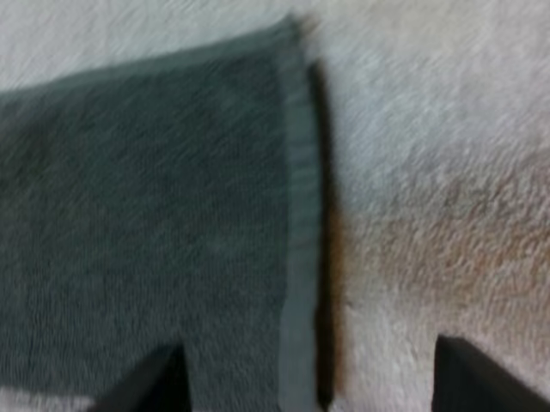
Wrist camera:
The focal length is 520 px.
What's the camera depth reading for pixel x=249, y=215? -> 0.221 metres
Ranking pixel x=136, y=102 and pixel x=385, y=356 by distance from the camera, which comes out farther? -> pixel x=136, y=102
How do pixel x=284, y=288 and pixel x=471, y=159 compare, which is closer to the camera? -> pixel x=471, y=159
